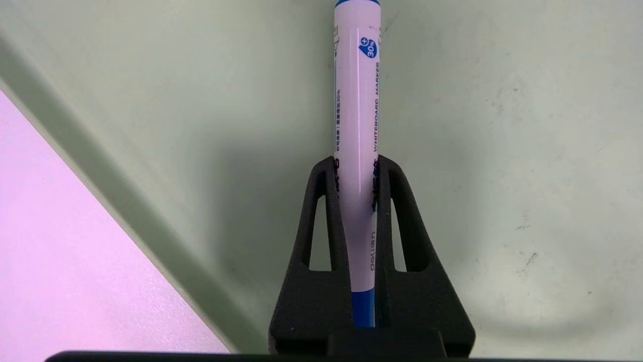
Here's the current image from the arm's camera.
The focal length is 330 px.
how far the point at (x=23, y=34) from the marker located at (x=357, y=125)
About 5.1 inches, straight-line.
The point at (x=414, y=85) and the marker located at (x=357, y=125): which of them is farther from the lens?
the point at (x=414, y=85)
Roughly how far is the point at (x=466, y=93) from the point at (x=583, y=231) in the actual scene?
3.0 inches or so.
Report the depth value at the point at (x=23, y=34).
It's roughly 4.8 inches from the lens.
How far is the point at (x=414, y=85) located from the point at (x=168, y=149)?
I get 3.9 inches.
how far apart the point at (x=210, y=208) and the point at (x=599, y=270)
Close to 6.5 inches.
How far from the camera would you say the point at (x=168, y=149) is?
5.0 inches, roughly.
